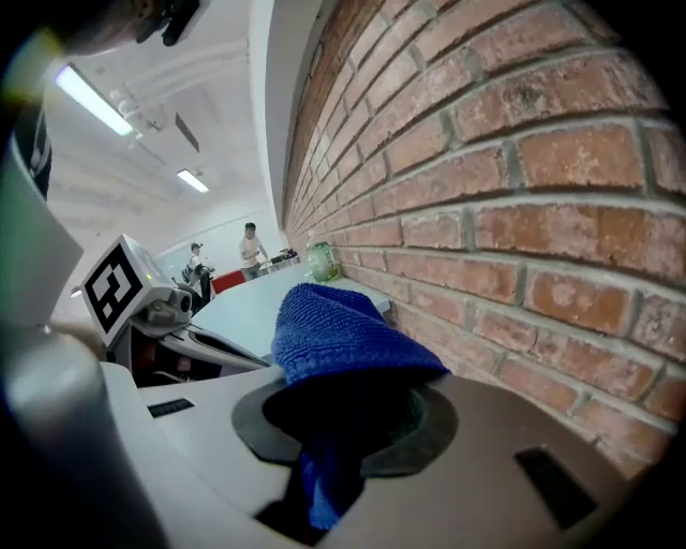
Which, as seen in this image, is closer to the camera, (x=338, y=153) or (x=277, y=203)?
(x=338, y=153)

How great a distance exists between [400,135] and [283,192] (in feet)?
4.74

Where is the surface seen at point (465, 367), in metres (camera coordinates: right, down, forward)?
(0.199, 0.150, 0.215)

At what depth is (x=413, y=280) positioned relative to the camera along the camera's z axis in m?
0.28

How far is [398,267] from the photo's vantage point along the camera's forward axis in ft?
1.02

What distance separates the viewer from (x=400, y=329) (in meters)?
0.38

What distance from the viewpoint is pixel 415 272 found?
271mm

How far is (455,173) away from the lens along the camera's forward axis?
146mm

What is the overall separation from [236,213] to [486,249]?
459.6 cm

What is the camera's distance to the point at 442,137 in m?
0.14

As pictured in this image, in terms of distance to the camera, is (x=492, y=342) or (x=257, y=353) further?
(x=257, y=353)

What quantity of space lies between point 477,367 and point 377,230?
30.9 cm

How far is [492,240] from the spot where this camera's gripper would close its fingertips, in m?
0.19

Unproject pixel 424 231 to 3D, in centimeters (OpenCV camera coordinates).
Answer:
(11.6, -6.9, 22.1)

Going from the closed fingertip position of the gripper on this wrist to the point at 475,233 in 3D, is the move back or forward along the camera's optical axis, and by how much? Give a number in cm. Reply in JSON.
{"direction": "forward", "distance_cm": 4.7}

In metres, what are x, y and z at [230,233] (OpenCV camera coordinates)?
(-2.862, -1.104, 3.462)

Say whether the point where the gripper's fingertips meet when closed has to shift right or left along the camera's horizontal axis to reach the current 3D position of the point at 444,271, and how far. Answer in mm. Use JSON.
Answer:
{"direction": "right", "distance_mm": 148}

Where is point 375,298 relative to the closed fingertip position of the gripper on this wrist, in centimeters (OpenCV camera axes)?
(7.9, -0.1, 28.8)

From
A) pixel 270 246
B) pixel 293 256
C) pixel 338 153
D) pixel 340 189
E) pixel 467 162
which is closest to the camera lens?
pixel 467 162

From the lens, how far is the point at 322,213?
63.0 centimetres

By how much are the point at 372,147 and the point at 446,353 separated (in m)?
0.40

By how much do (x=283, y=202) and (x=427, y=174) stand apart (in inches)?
71.06

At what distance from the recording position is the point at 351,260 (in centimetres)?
52.3

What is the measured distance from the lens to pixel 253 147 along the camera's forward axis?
2.37 meters

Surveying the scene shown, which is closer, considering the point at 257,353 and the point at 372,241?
the point at 257,353

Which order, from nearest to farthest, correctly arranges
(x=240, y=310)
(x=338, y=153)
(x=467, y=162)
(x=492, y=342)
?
(x=467, y=162) < (x=492, y=342) < (x=338, y=153) < (x=240, y=310)

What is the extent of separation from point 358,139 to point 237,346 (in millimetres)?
398
